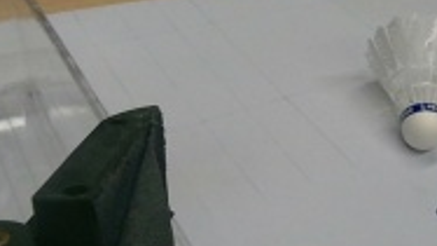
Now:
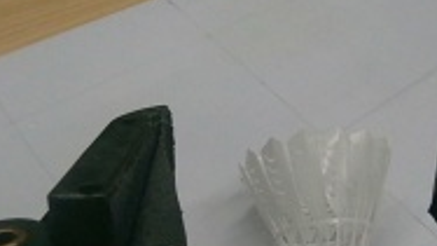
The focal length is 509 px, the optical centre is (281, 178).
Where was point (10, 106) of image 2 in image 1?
[208, 15]
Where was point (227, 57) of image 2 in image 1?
[344, 13]
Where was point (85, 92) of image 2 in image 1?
[253, 16]
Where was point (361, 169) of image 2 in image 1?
out of view
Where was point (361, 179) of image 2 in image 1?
out of view
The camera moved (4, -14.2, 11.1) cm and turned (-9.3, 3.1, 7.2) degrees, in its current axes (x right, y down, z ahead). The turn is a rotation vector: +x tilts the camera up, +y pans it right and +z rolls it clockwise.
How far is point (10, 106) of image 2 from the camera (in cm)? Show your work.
Match in image 1: (208, 15)
Lens distortion: small
Corrected for the turn = (208, 15) rotated by (9.3, -3.1, -7.2) degrees = (147, -71)
Disparity in y = -71 - 106 = -177 px
Pixels from centre = -71 - 178 = -249 px
Depth = (focal length * move down - pixels from centre * move ahead) / disparity = (509 * (-14.2) - (-249) * 11.1) / (-177) = (-7227.8 - (-2763.9)) / (-177) = -4463.9 / (-177) = 25.2 cm
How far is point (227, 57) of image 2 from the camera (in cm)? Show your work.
Match in image 1: (344, 13)
Lens distortion: small
Corrected for the turn = (344, 13) rotated by (9.3, -3.1, -7.2) degrees = (292, -89)
Disparity in y = -89 - 57 = -146 px
Pixels from centre = -89 - 178 = -267 px
Depth = (focal length * move down - pixels from centre * move ahead) / disparity = (509 * (-14.2) - (-267) * 11.1) / (-146) = (-7227.8 - (-2963.7)) / (-146) = -4264.1 / (-146) = 29.2 cm
